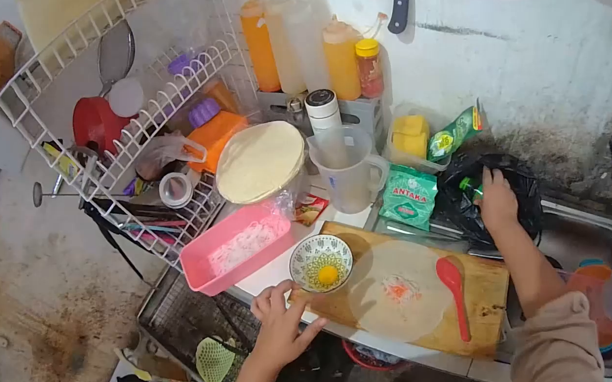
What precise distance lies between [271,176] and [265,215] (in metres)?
0.155

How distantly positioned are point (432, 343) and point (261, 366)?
0.291 m

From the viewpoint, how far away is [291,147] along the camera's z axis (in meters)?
0.596

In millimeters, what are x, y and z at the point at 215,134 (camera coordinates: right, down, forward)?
(-243, -149, 767)

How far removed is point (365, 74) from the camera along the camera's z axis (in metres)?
0.542

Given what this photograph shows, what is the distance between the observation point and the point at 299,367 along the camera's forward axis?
1.241 m

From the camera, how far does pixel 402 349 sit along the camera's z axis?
0.455 meters

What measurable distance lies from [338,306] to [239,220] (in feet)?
1.041

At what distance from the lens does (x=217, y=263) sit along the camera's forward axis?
652 millimetres

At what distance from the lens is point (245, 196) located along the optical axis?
0.586 meters

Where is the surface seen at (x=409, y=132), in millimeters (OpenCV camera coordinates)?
(205, -119, 567)

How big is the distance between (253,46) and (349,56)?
0.221 meters

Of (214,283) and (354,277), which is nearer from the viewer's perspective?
(354,277)

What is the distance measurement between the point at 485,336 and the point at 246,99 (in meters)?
0.798

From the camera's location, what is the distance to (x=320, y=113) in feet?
1.907

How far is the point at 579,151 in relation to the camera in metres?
0.434

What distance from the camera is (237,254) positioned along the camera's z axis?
64.9 cm

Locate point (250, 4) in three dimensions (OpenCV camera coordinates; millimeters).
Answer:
(-123, -381, 523)

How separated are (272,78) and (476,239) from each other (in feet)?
1.885

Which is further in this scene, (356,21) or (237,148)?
(237,148)
